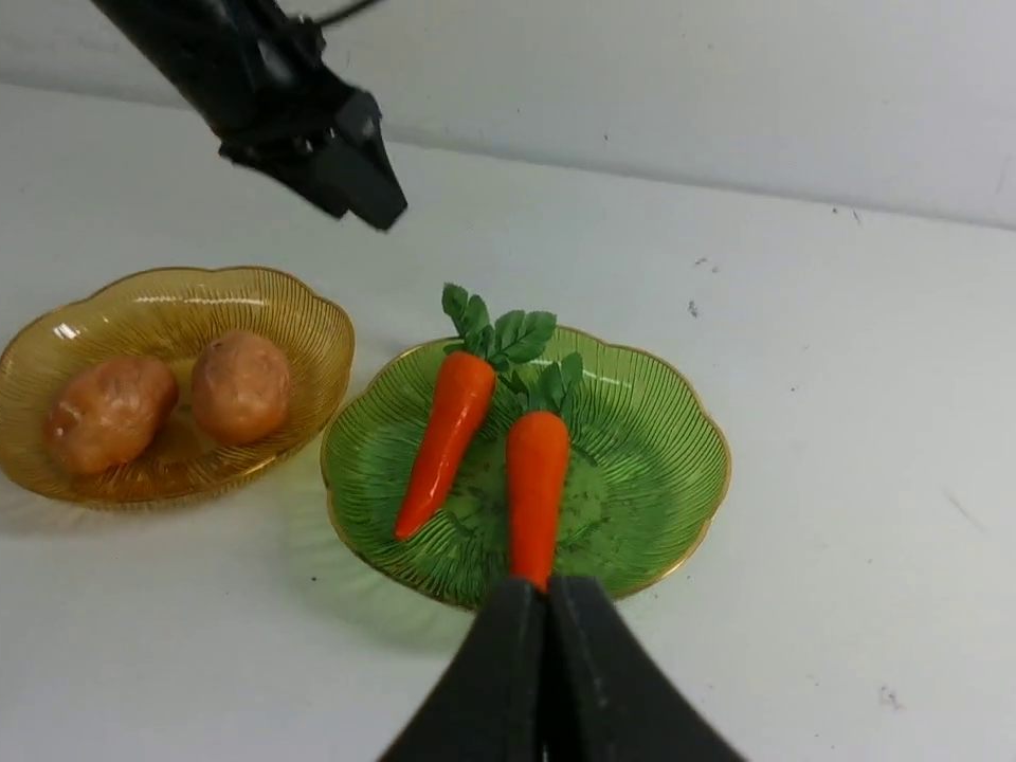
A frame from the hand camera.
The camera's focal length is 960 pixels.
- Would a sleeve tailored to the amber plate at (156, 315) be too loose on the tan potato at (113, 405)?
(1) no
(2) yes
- (2) yes
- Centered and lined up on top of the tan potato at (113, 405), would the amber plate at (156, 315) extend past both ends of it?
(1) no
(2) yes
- (2) yes
